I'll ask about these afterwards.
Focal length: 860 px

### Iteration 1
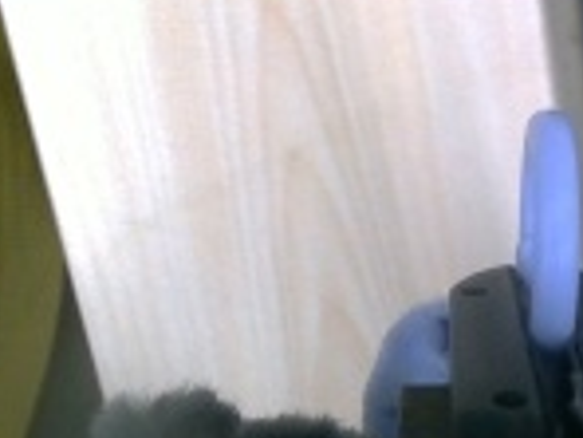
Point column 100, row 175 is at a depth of 25.1 cm.
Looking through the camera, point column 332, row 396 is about 24.5 cm away.
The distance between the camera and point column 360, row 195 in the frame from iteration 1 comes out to 23.5 cm.

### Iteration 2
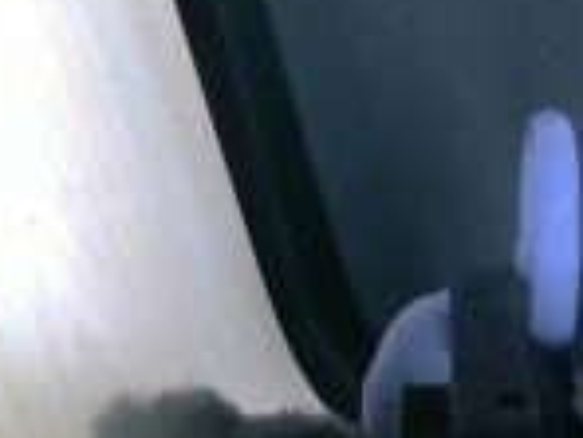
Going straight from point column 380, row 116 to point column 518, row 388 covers 19.7 cm.
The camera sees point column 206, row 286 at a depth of 29.7 cm.
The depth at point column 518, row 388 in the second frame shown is 8.1 cm.
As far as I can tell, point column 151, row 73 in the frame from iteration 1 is 24.4 cm from the camera.
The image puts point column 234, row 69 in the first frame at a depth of 23.8 cm.
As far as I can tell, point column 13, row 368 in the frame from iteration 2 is 32.1 cm from the camera.
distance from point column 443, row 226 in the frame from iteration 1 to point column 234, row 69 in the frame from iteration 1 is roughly 6.9 cm
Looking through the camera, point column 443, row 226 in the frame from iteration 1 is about 23.0 cm away.
